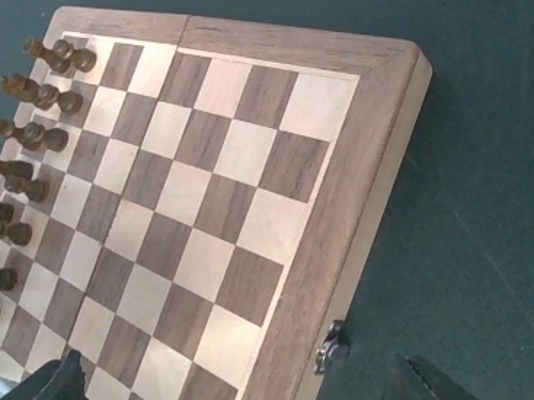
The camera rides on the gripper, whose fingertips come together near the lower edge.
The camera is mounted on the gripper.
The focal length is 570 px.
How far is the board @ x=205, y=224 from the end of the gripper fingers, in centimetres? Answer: It's 20.1 cm.
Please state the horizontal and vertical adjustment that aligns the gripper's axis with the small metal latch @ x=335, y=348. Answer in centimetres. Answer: The gripper should go 4.7 cm to the right and 10.3 cm down.
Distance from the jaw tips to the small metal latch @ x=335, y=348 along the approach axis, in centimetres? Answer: I'd say 12.8 cm.
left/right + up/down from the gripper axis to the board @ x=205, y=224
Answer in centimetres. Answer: To line the gripper up with the board @ x=205, y=224 in its own frame, it should move 1.3 cm to the left and 7.4 cm down.
